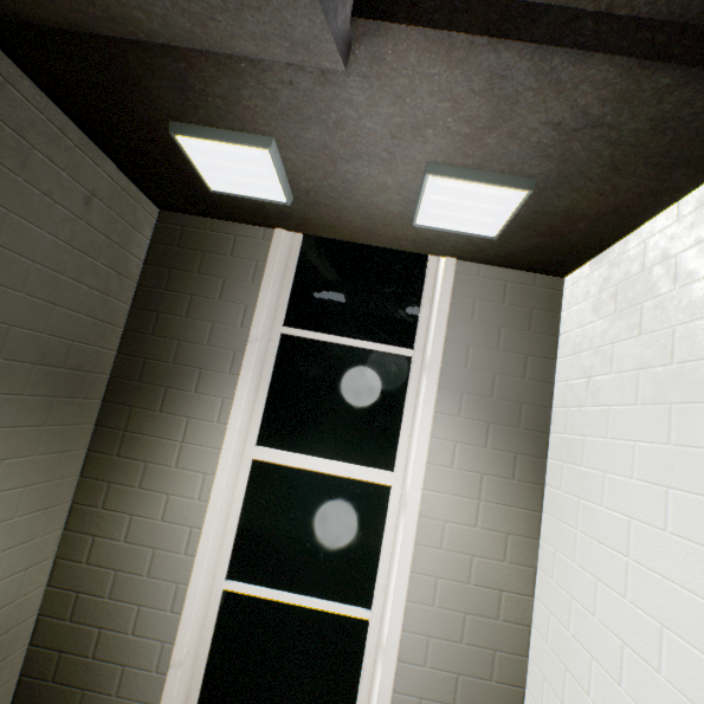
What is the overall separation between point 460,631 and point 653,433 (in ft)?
5.43

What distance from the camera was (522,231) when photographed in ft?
7.13

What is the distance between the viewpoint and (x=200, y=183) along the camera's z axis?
7.72ft

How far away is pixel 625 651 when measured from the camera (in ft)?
5.14

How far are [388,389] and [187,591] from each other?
1.80 meters

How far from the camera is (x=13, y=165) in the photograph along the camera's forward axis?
5.70ft

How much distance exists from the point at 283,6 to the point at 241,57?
628 millimetres

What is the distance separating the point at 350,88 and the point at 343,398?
74.4 inches

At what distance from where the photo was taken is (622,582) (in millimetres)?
1640

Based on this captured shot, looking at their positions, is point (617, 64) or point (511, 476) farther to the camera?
point (511, 476)

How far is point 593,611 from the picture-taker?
1.80 m

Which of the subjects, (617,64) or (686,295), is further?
(686,295)

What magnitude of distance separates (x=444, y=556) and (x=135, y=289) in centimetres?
277

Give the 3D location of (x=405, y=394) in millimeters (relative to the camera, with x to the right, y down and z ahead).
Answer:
(390, 307, 2750)

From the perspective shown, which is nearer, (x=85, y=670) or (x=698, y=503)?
(x=698, y=503)

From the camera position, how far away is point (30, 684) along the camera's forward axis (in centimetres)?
236

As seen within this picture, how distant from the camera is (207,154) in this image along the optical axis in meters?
1.95

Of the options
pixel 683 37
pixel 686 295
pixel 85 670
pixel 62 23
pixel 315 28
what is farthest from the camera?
pixel 85 670

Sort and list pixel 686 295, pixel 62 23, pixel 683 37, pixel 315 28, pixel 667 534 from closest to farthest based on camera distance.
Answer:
pixel 315 28, pixel 683 37, pixel 62 23, pixel 667 534, pixel 686 295

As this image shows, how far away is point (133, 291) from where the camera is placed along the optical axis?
2718 mm

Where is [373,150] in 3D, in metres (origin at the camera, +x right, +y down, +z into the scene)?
(0.10, -0.94, 1.75)

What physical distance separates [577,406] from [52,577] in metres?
3.41

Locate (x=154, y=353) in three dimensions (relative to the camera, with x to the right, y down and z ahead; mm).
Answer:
(-1371, 6, 2663)
